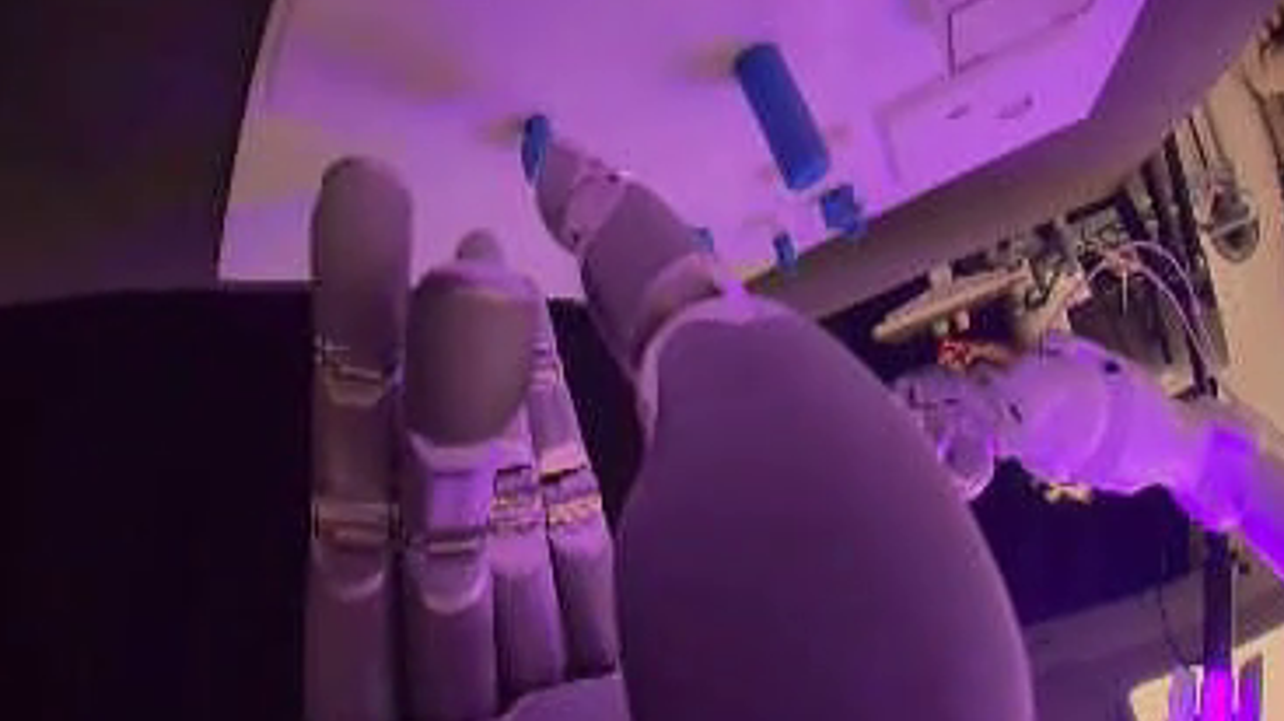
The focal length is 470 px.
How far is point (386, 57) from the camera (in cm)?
10.0
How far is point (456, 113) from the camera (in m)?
0.129
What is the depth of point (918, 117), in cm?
20.5
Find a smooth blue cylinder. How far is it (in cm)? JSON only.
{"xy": [788, 127], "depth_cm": 12.4}
